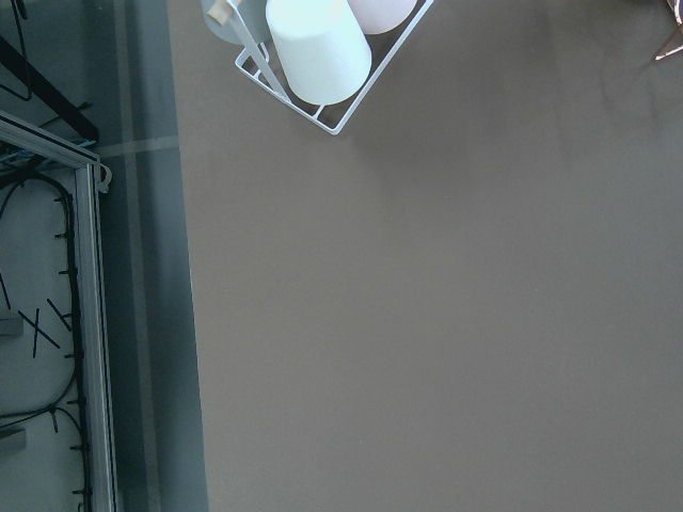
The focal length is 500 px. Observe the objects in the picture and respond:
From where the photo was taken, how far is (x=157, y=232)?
56.00 inches

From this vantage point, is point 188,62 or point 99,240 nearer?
point 188,62

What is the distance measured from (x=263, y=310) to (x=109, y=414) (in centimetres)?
100.6

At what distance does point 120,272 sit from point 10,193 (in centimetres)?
35.3

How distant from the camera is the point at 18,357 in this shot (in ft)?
4.322

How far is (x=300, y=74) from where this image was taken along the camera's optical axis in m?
0.392

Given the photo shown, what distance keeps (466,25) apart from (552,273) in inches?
10.32

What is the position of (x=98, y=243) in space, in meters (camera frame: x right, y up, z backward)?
(-0.655, 0.041, -1.335)

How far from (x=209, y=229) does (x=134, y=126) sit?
111.5 cm

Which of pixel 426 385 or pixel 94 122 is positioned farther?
pixel 94 122

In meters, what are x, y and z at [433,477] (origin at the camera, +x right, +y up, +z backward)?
(0.087, -0.207, -0.469)

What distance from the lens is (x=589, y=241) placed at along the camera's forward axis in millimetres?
466

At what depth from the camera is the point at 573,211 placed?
0.471 m

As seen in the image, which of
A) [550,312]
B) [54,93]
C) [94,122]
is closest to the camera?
[550,312]

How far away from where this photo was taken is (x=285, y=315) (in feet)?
1.646

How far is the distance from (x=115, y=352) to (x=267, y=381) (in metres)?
1.075

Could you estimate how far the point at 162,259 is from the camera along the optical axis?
4.636ft

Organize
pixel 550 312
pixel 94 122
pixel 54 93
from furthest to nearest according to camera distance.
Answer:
pixel 94 122
pixel 54 93
pixel 550 312

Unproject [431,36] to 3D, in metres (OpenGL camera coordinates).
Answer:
(0.091, 0.226, -0.504)

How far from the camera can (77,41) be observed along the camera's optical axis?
1.515m

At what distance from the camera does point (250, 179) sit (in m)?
0.518

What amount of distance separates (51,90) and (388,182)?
3.904ft

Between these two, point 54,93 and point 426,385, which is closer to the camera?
point 426,385
